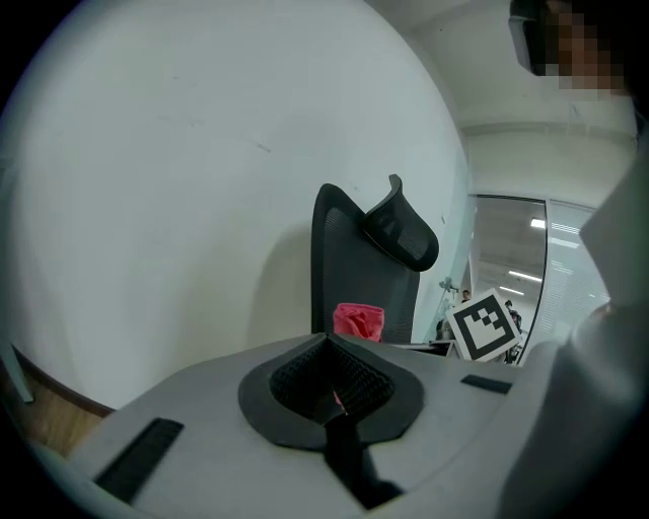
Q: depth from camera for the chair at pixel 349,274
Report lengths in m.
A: 0.314 m
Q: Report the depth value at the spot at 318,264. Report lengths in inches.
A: 10.1 in
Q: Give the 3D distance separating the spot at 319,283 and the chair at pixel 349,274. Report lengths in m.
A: 0.083 m
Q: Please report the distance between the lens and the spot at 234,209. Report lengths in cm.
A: 27.3 cm
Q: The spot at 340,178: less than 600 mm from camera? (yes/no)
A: yes
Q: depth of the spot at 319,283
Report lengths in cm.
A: 25.5 cm
